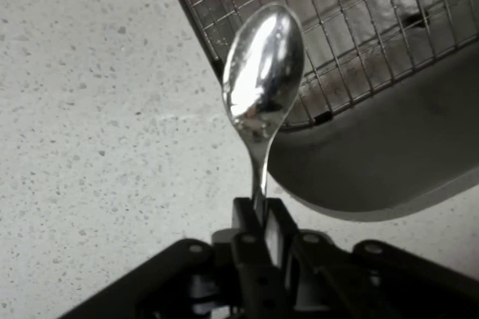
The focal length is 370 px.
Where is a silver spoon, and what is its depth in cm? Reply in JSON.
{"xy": [265, 66], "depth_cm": 15.2}
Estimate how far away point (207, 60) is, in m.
0.23
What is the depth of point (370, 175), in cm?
33.5
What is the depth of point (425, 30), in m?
0.44
